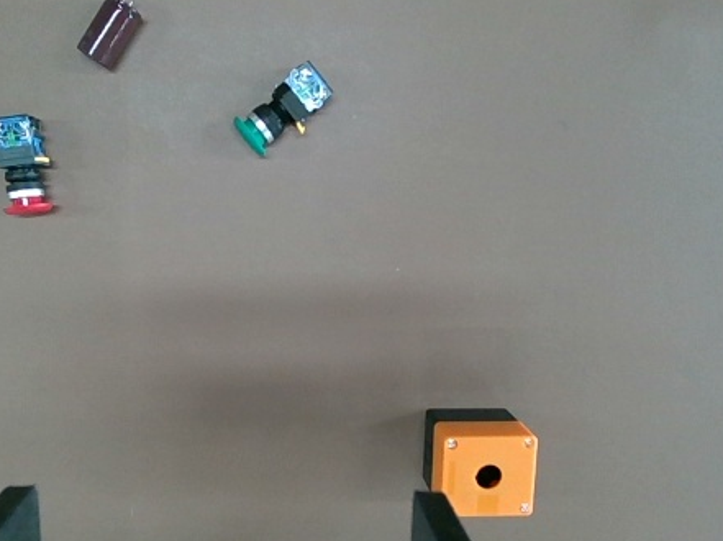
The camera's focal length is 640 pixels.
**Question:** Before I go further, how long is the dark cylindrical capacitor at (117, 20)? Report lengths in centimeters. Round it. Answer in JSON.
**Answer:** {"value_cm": 5}

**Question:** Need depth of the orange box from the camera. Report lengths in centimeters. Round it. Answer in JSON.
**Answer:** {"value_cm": 52}

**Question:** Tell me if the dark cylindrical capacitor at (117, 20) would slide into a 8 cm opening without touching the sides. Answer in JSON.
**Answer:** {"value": true}

